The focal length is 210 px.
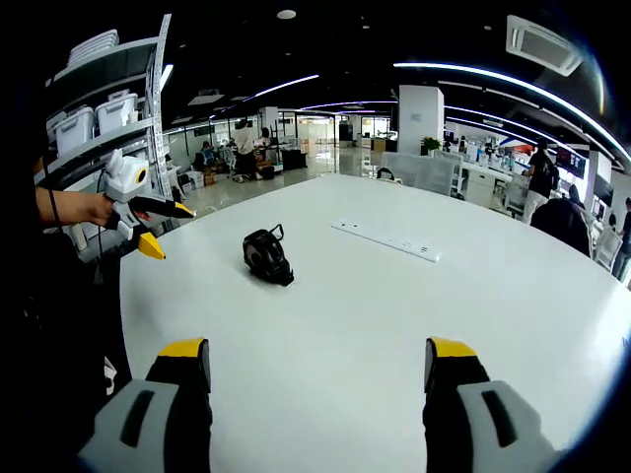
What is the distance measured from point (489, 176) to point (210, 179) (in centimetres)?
556.7

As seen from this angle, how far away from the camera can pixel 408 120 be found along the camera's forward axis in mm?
4246

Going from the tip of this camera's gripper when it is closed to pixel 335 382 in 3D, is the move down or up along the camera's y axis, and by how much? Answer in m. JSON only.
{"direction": "down", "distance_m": 0.106}

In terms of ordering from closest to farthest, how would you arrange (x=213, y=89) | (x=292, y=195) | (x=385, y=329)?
(x=385, y=329)
(x=292, y=195)
(x=213, y=89)

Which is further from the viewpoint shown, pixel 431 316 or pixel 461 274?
pixel 461 274

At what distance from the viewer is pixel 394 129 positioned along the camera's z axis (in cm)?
484.4

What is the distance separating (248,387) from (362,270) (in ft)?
0.95

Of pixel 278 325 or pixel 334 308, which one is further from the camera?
pixel 334 308

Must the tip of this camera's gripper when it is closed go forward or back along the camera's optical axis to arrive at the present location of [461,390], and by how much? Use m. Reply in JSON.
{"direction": "back", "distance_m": 0.074}

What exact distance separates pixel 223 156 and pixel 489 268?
5.98 metres

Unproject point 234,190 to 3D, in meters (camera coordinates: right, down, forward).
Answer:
(-1.676, -1.044, 3.810)

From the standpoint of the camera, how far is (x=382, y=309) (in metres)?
0.31

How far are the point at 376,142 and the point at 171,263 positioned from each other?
6000 millimetres

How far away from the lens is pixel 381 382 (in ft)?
0.67

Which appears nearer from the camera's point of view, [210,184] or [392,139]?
[210,184]

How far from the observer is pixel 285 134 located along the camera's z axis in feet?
17.77

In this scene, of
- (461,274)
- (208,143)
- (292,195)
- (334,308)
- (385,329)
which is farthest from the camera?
(208,143)

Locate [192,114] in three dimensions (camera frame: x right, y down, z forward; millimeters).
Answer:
(-3787, -3870, 4537)

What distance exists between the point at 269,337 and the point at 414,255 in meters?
0.35

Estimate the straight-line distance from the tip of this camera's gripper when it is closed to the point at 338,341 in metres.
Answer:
0.16

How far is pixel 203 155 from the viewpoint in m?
4.84

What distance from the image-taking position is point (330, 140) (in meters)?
5.49

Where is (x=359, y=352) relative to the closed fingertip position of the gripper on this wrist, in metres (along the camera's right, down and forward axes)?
(0.050, 0.083, 0.120)

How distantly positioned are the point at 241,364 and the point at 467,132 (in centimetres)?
693.4

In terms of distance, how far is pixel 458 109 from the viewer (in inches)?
160.81

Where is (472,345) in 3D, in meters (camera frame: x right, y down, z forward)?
(0.231, 0.153, 0.220)

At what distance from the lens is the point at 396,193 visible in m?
0.85
